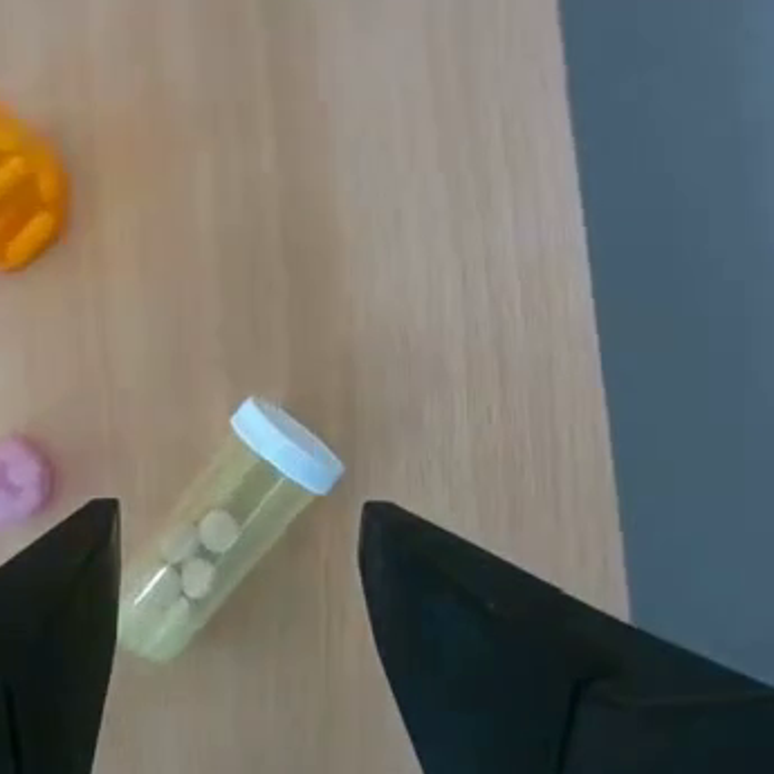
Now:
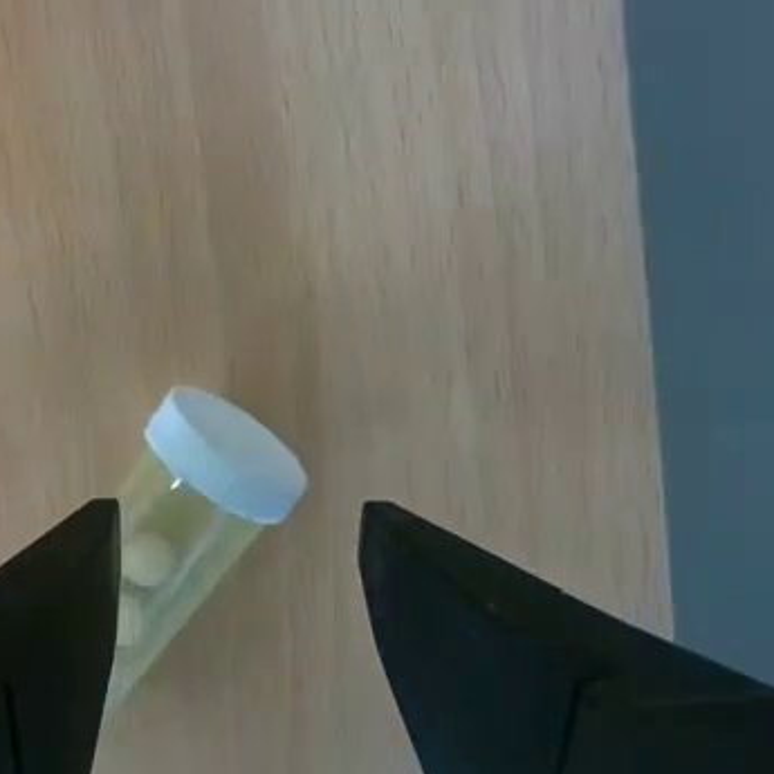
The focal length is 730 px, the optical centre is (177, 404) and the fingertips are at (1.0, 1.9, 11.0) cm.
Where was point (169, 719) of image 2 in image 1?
[221, 678]
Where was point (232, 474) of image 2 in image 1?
[292, 453]
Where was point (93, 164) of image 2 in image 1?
[205, 242]
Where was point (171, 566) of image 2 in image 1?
[234, 533]
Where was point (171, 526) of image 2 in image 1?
[237, 500]
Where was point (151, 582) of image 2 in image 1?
[217, 547]
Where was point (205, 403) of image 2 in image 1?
[272, 408]
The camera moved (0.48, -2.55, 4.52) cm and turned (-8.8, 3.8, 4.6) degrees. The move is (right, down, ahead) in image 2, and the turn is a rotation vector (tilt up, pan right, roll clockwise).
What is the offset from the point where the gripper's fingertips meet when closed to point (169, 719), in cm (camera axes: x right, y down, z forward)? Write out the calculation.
Match in image 1: (221, 678)
Lens distortion: small
Without the rotation = (221, 678) rotated by (8.8, -3.8, -4.6) degrees = (188, 553)
Parallax in y = 553 − 719 = -166 px
Pixels from centre = 553 − 404 = 149 px
Depth = (focal length × move down − pixels from centre × move ahead) / parallax = (730 × (-2.55) − 149 × 4.52) / (-166) = (-1861.5 − 673.48) / (-166) = -2534.98 / (-166) = 15.3 cm
Right of the camera = (x − centre x) × depth / focal length = (169 − 177) × 15.3 / 730 = -0.2 cm
Down from the camera = (y − centre y) × depth / focal length = (719 − 404) × 15.3 / 730 = 6.6 cm
From the fingertips = (right, down, depth) − fingertips = (-0.2, 6.6, 15.3) − (1.0, 1.9, 11.0) = (-1.2, 4.7, 4.3) cm
Between the fingers? no
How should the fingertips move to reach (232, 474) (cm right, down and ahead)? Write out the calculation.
Match in image 1: (292, 453)
Lens distortion: small
Without the rotation = (292, 453) rotated by (8.8, -3.8, -4.6) degrees = (242, 333)
Parallax in y = 333 − 474 = -141 px
Pixels from centre = 333 − 404 = -71 px
Depth = (focal length × move down − pixels from centre × move ahead) / parallax = (730 × (-2.55) − (-71) × 4.52) / (-141) = (-1861.5 − (-320.92)) / (-141) = -1540.58 / (-141) = 10.9 cm
Right of the camera = (x − centre x) × depth / focal length = (232 − 177) × 10.9 / 730 = 0.8 cm
Down from the camera = (y − centre y) × depth / focal length = (474 − 404) × 10.9 / 730 = 1.0 cm
From the fingertips = (right, down, depth) − fingertips = (0.8, 1.0, 10.9) − (1.0, 1.9, 11.0) = (-0.2, -0.9, -0.1) cm
Between the fingers? yes
